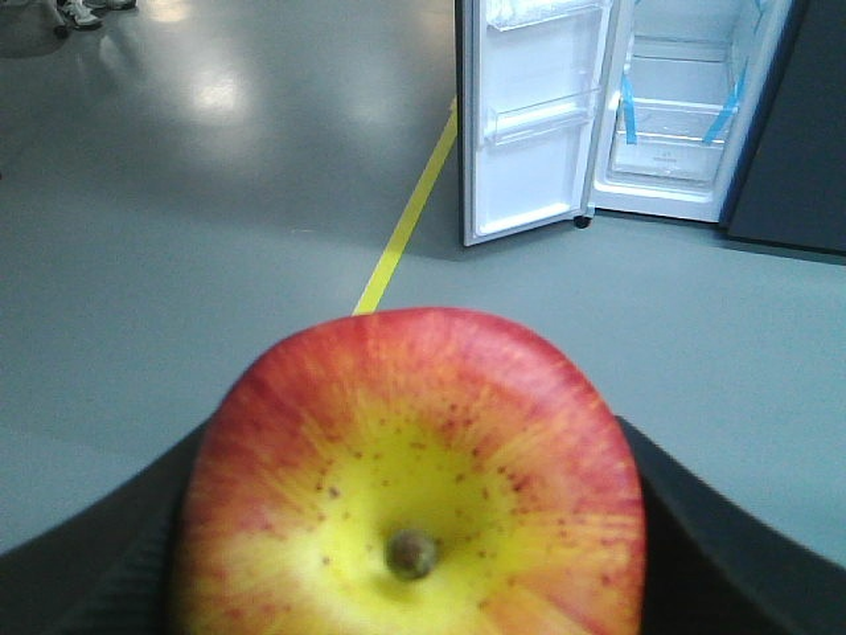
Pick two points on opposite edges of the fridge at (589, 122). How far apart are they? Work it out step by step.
Actual size ~ 75.4 cm
Edges: (459, 122), (755, 122)
Apparent size = 755 - 459 = 296 px
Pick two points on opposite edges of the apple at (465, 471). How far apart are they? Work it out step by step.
Actual size ~ 5.9 cm
Edges: (193, 471), (636, 471)
Apparent size = 636 - 193 = 443 px
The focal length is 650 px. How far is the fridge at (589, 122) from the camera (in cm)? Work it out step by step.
Depth = focal length * actual size / apparent size = 650 * 75.4 / 296 = 165.6 cm
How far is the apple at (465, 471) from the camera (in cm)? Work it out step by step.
Depth = focal length * actual size / apparent size = 650 * 5.9 / 443 = 8.7 cm
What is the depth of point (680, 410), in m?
1.459
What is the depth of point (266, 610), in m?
0.078
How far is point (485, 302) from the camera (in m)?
1.734
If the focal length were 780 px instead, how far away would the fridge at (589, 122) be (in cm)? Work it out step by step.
Depth = focal length * actual size / apparent size = 780 * 75.4 / 296 = 198.7 cm
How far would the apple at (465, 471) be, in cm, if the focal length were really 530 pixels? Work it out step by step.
Depth = focal length * actual size / apparent size = 530 * 5.9 / 443 = 7.1 cm
